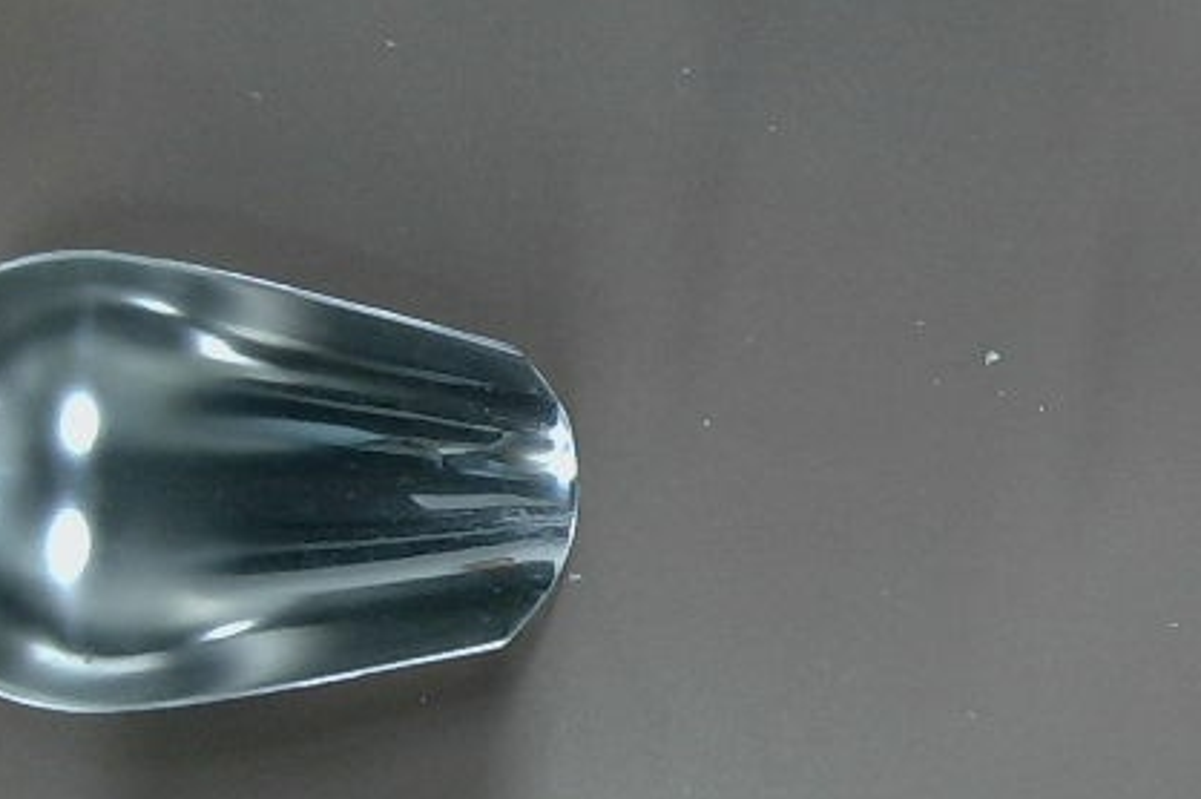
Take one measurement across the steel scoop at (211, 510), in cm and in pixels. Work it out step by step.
Real size: about 9.7 cm
Edge pixels: (211, 271), (211, 699)
Apparent size = 699 - 271 = 428 px
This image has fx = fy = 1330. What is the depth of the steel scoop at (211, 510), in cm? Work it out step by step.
Distance from the camera = focal length * real size / apparent size = 1330 * 9.7 / 428 = 30.1 cm
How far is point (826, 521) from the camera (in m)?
0.33
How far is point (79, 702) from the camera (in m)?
0.30
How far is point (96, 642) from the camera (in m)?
0.30
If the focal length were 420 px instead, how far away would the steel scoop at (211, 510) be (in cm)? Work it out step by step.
Distance from the camera = focal length * real size / apparent size = 420 * 9.7 / 428 = 9.5 cm
